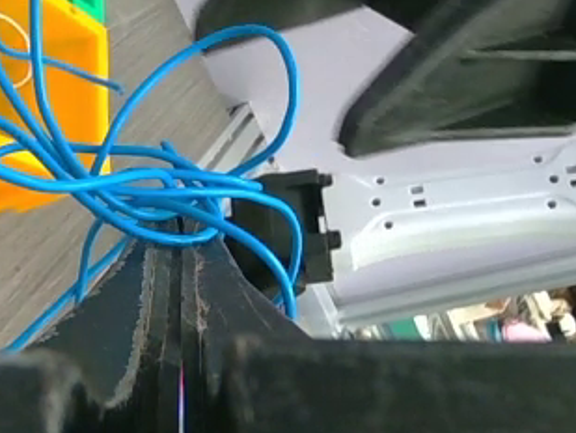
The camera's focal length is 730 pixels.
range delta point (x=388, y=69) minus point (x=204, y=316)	0.082 m
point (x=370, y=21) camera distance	0.788 m
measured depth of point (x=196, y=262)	0.114 m
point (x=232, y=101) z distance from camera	0.849 m
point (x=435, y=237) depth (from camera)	0.526 m
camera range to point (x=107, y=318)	0.091 m
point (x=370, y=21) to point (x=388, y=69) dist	0.641 m
